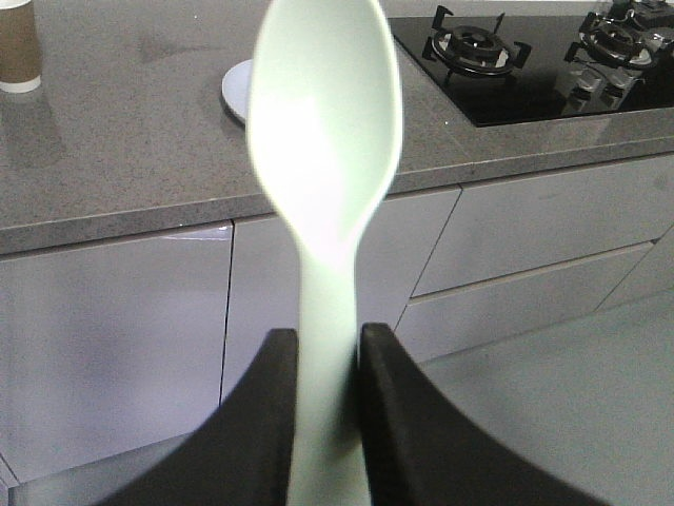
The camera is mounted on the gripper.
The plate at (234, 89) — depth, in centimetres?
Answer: The plate at (234, 89) sits about 80.5 centimetres away.
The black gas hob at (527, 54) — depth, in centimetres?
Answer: Its depth is about 103.8 centimetres.
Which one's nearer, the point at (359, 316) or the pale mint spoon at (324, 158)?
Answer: The pale mint spoon at (324, 158) sits closer.
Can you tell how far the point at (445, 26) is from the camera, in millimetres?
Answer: Looks like 1108 millimetres.
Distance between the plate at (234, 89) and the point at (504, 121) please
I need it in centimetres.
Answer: The distance is about 46.5 centimetres.
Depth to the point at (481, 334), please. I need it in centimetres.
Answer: Depth: 138.9 centimetres.
